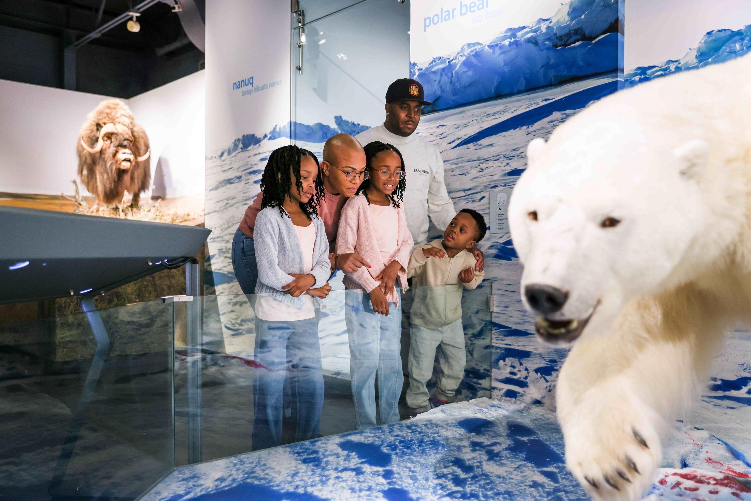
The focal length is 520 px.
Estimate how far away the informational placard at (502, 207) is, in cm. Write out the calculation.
Edges: (501, 189), (501, 233)
Real size ≈ 23.5 cm
Size in pixels = 233 − 189 = 44 px
Distance = focal length × real size / size in pixels = 520 × 23.5 / 44 = 277.7 cm
